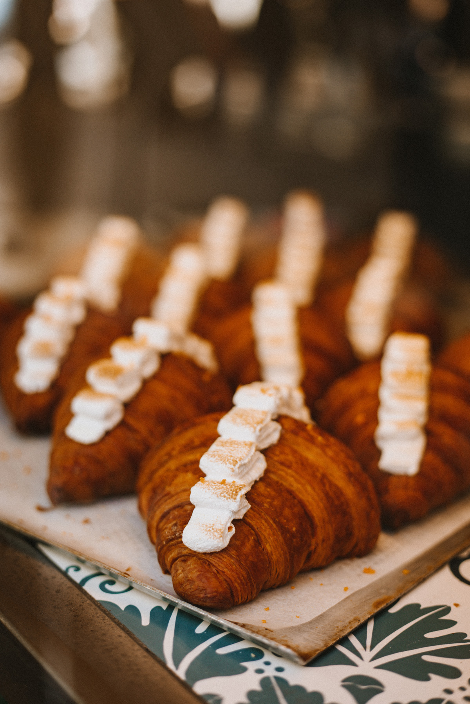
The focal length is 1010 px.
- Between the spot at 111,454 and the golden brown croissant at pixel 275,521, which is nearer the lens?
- Should be the golden brown croissant at pixel 275,521.
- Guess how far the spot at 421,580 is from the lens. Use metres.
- Depth: 0.493m.
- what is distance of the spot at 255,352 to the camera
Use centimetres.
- 64.0cm.
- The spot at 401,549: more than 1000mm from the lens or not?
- No.
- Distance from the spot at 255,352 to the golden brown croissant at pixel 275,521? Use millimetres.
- Around 182mm.
